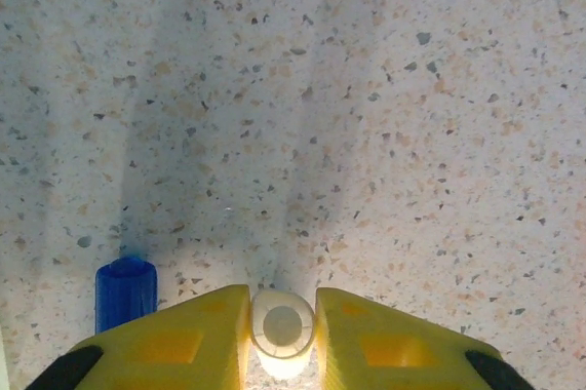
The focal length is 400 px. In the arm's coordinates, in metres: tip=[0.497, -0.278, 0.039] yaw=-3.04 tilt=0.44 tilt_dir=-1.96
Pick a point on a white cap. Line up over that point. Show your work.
White cap: at (282, 316)
Where the gripper would land: (282, 308)
Gap right in the picture ~ 0.000 m
Gap up in the picture ~ -0.002 m
Picture right, in the arm's axes = (cos(yaw), sin(yaw)) = (cos(-3.04), sin(-3.04)) = (-0.995, -0.101)
Picture up, in the arm's axes = (-sin(yaw), cos(yaw)) = (0.101, -0.995)
Move = gap right * picture right + gap up * picture up = 0.000 * (-0.995, -0.101) + (-0.002) * (0.101, -0.995) = (0.000, 0.002) m
New position = tip + move = (0.497, -0.278) + (0.000, 0.002) = (0.497, -0.276) m
Distance to move = sqrt(0.000**2 + 0.002**2) = 0.002 m
Already lined up (within 0.02 m)? 0.002 < 0.02, so yes
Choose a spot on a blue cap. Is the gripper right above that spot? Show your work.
Blue cap: at (125, 282)
Where the gripper would land: (282, 308)
Gap right in the picture ~ -0.037 m
Gap up in the picture ~ 0.004 m
Picture right, in the arm's axes = (cos(yaw), sin(yaw)) = (cos(-3.04), sin(-3.04)) = (-0.995, -0.101)
Picture up, in the arm's axes = (-sin(yaw), cos(yaw)) = (0.101, -0.995)
Move = gap right * picture right + gap up * picture up = -0.037 * (-0.995, -0.101) + 0.004 * (0.101, -0.995) = (0.037, 0.000) m
New position = tip + move = (0.497, -0.278) + (0.037, 0.000) = (0.534, -0.278) m
Distance to move = sqrt(0.037**2 + 0.000**2) = 0.037 m
Lined up (within 0.02 m)? 0.037 >= 0.02, so no
